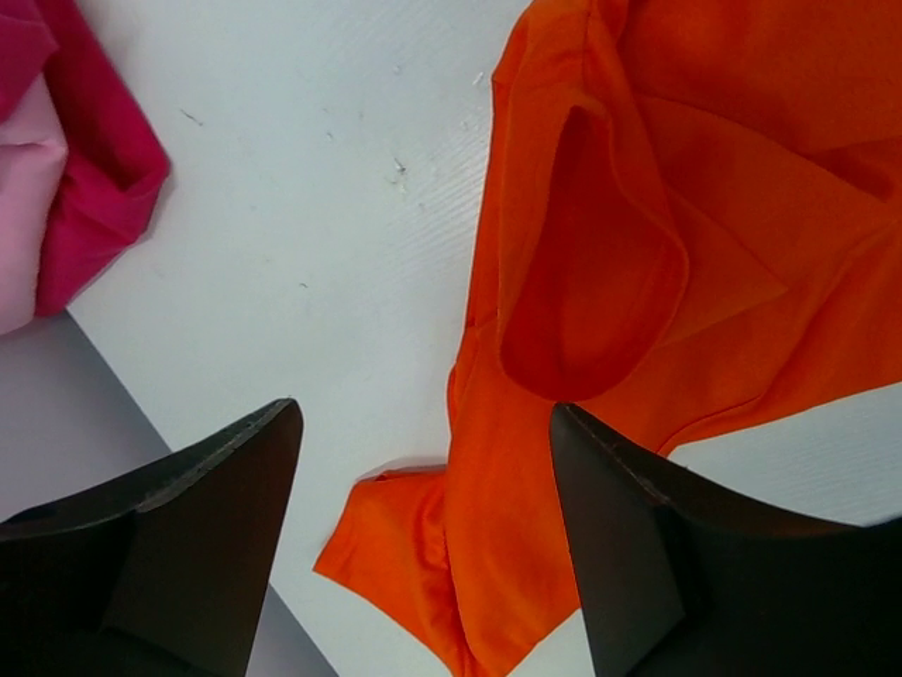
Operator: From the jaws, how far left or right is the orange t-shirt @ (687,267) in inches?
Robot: right: 4 inches
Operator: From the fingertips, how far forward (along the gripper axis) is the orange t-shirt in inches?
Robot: about 3 inches
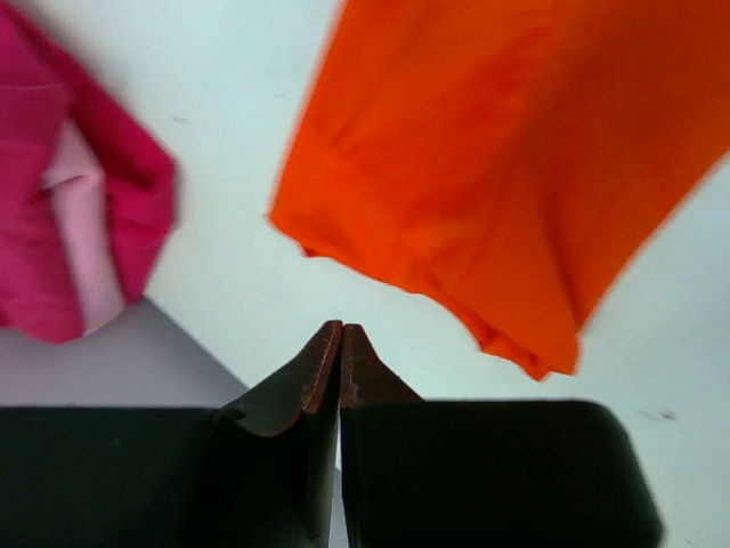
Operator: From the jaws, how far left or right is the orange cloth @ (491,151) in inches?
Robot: right: 3 inches
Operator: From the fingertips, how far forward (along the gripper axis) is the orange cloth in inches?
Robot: about 5 inches
